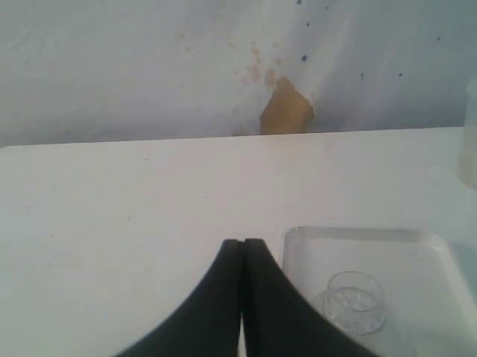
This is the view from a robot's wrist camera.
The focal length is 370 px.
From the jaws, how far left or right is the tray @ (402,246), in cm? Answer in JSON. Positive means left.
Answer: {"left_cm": -17.7}
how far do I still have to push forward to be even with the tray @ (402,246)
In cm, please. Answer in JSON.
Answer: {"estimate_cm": 24.2}
